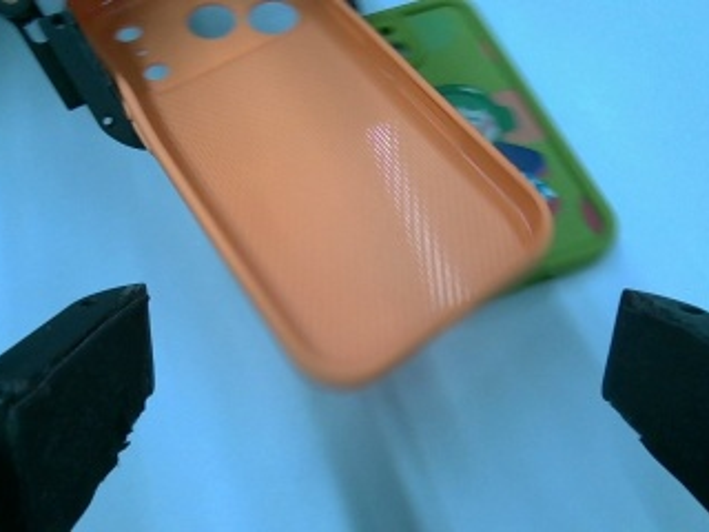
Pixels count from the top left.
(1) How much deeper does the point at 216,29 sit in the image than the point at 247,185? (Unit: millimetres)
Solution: 24 millimetres.
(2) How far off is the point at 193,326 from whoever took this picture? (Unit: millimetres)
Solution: 179 millimetres.
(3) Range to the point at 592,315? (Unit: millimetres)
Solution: 187 millimetres.
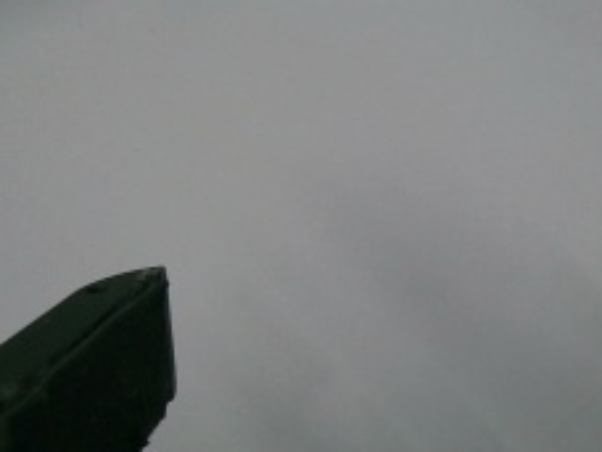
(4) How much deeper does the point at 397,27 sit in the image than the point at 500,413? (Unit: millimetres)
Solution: 109 millimetres.
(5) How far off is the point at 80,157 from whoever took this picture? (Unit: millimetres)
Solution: 215 millimetres.
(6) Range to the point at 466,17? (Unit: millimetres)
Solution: 241 millimetres.
